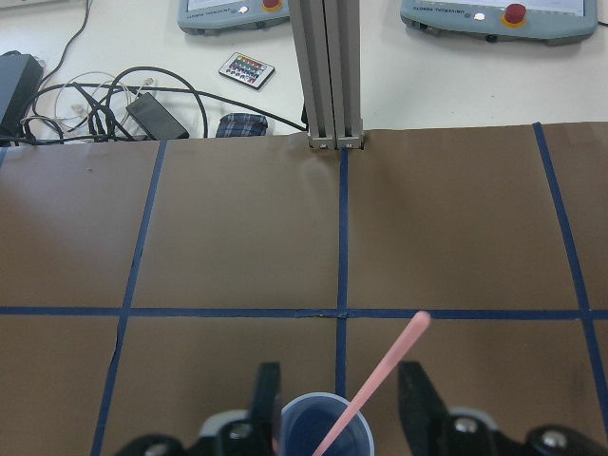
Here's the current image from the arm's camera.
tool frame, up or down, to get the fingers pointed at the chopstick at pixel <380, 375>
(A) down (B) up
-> (A)
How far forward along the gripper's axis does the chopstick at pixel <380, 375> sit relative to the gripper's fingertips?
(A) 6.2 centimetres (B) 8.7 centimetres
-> (A)
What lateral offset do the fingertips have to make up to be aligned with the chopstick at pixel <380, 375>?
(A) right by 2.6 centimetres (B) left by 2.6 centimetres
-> (A)
